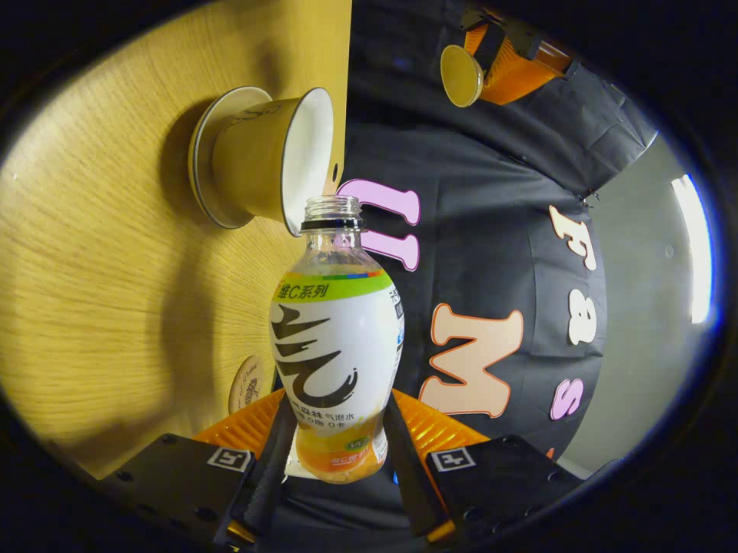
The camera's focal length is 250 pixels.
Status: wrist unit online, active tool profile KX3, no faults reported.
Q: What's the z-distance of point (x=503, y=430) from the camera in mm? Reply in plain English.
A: About 567mm from the camera.
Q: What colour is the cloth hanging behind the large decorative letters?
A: Black
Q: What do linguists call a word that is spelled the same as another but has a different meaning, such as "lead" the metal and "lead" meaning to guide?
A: Such a word is called a homograph.
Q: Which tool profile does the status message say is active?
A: KX3
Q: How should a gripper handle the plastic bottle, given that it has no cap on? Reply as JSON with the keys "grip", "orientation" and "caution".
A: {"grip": "gentle but firm around the body", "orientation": "upright", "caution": "avoid squeezing or tipping, as any liquid could spill"}
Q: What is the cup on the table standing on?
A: A round coaster
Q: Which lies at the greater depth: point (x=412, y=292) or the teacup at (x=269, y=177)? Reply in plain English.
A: Point (x=412, y=292), it's more distant.
